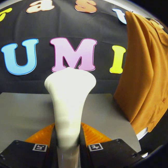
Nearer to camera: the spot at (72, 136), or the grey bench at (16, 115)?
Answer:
The spot at (72, 136)
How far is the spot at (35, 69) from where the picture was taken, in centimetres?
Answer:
Around 57.5 cm
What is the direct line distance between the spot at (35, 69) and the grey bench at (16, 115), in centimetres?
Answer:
Around 49.5 cm
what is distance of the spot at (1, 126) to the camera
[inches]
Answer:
Around 5.0 in
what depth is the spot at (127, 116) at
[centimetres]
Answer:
Around 22.3 cm
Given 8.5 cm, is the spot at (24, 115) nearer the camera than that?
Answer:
No
